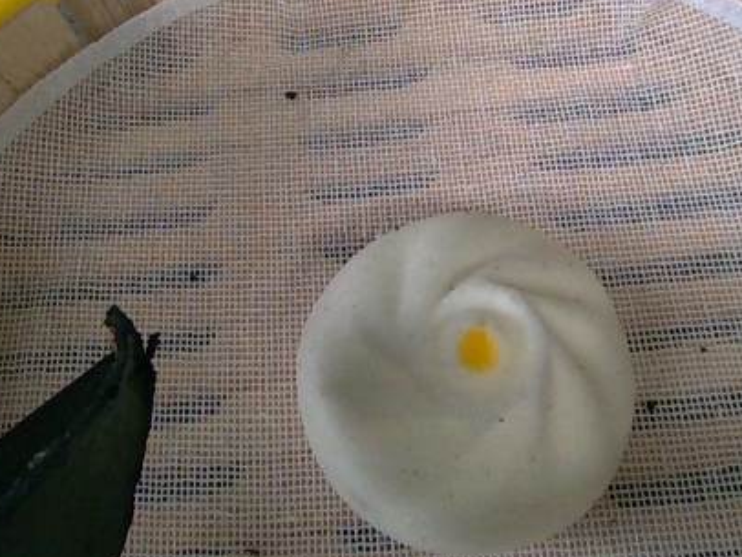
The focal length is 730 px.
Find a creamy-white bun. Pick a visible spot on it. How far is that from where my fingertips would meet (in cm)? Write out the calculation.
Where the fingertips would meet: at (445, 367), depth ≈ 10.2 cm
Creamy-white bun: at (465, 377), depth ≈ 10.6 cm
Ahead = object depth − fingertip depth = 10.6 − 10.2 = 0.4 cm
Right of the fingertips ≈ 0.3 cm
Down from the fingertips ≈ 0.2 cm
Straight-line distance = √(ahead² + right² + down²) = √(0.4² + 0.3² + 0.2²) = 0.5 cm
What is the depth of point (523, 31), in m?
0.169
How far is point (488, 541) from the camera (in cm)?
11.0
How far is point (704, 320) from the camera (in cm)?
14.5
